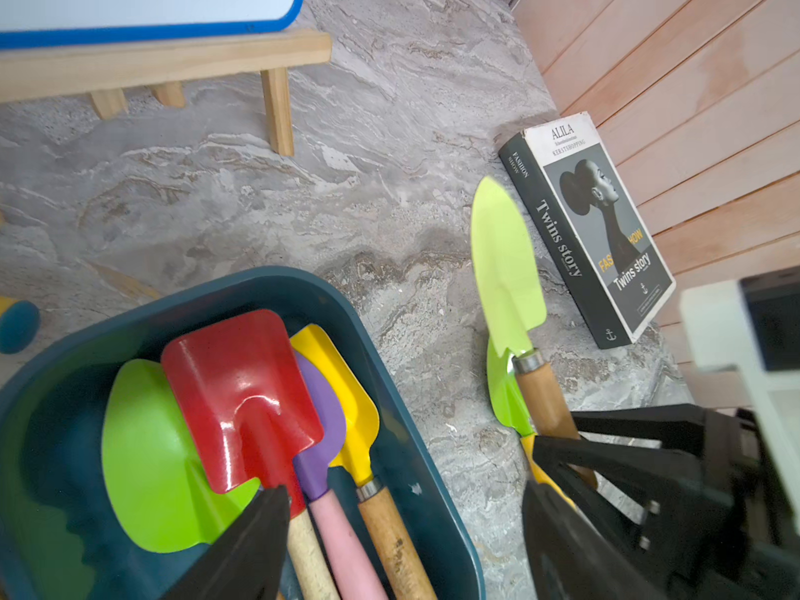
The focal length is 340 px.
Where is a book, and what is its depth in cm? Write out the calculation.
Pixel: (556, 159)
Edges: (538, 125), (644, 329)
Apparent size = sqrt((644 - 538)^2 + (329 - 125)^2) = 230 px
True size ≈ 27.0 cm
Distance from the camera = focal length * true size / apparent size = 340 * 27.0 / 230 = 39.9 cm
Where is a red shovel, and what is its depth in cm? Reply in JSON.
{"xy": [229, 365], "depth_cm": 19.6}
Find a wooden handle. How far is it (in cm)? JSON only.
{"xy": [409, 580], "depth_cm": 20.4}
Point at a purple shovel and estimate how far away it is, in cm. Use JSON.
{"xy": [339, 538], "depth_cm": 21.1}
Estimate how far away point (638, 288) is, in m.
0.435
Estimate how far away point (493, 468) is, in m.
0.308
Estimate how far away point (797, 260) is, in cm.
43.2
